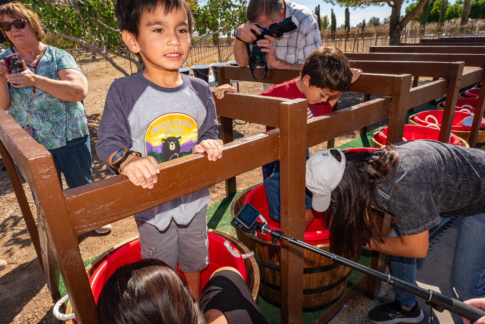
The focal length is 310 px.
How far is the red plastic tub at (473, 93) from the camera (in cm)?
578.5
